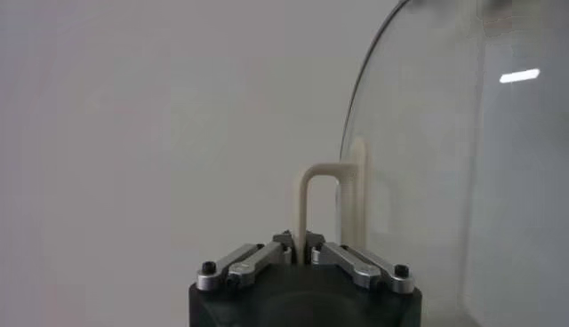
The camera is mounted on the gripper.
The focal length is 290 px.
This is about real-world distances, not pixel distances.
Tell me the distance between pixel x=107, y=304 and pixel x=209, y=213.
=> 317 mm
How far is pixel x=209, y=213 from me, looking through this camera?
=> 618 mm
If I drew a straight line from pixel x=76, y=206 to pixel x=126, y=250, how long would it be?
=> 152 mm
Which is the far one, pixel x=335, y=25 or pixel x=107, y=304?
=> Pixel x=107, y=304
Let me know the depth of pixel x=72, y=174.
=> 636 mm
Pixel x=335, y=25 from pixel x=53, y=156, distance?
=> 659 mm
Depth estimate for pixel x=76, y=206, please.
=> 643 mm
